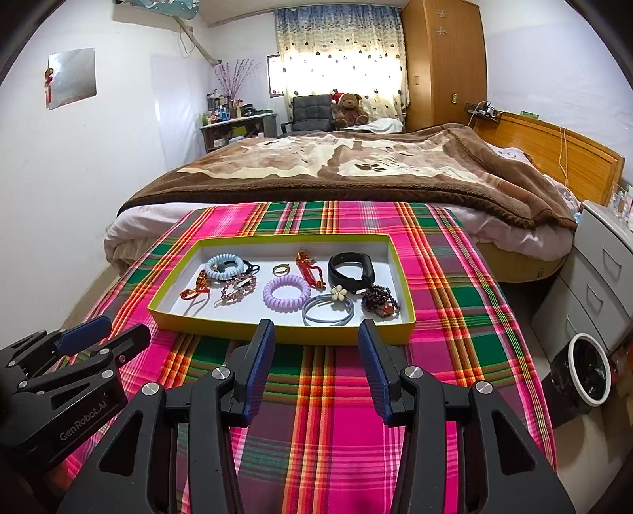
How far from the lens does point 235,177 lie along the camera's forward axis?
83.3cm

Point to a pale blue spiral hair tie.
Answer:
(224, 267)

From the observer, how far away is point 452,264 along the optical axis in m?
0.300

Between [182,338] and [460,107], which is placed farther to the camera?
[460,107]

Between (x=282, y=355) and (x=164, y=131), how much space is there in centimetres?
219.3

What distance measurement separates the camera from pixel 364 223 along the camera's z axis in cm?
40.8

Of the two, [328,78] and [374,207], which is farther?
[328,78]

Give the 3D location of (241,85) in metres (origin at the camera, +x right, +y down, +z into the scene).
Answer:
(-0.836, -2.058, 2.126)

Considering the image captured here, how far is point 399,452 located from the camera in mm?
134

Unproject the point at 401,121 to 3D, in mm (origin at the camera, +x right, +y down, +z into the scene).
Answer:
(927, -1547, 2162)

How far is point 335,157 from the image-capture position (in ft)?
3.528

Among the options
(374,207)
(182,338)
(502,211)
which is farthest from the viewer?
(502,211)

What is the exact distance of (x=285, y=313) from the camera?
25.6 centimetres

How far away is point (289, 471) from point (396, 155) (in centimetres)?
127.6

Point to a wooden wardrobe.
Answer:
(445,63)

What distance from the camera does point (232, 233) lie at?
0.411 meters

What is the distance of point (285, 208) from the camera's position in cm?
47.5

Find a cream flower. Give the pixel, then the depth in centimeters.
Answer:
[338,293], 25.6 centimeters

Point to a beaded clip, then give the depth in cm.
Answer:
(237,290), 28.6 cm

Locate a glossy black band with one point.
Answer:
(351, 271)

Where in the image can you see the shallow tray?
[281, 334]

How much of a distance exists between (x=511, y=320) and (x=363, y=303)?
186 millimetres

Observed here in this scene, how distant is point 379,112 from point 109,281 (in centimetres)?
286.8
